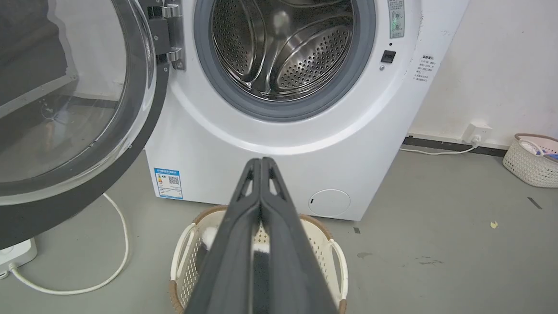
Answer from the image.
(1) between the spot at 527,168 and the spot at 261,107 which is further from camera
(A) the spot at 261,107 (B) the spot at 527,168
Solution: (B)
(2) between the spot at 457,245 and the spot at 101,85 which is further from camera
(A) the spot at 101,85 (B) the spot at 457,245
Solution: (B)
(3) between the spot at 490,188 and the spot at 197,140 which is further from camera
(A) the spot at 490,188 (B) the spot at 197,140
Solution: (A)
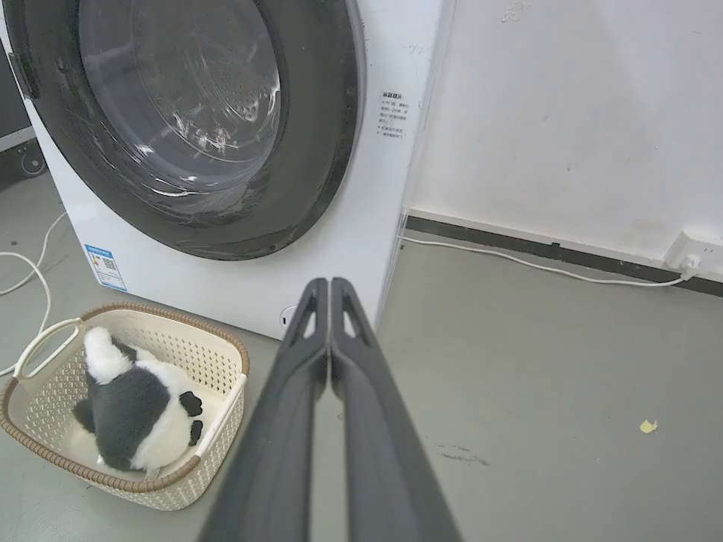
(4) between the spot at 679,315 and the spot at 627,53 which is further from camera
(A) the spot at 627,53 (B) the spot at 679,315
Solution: (B)
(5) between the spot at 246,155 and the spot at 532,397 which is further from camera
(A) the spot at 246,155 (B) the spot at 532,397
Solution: (B)
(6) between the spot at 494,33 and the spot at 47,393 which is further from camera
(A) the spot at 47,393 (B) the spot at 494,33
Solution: (B)
